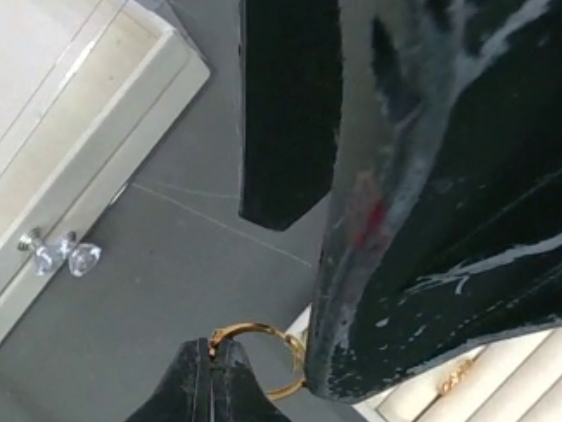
Input: How far does the camera sit from point <391, 393>?
Output: 0.303 m
Input: Which is at less depth: point <523, 289> or point <120, 222>?
Output: point <523, 289>
Input: distance from camera to point <66, 244>?
Output: 0.329 m
Input: Tell me the distance between point <343, 180> and point <523, 289>.
Output: 0.039 m
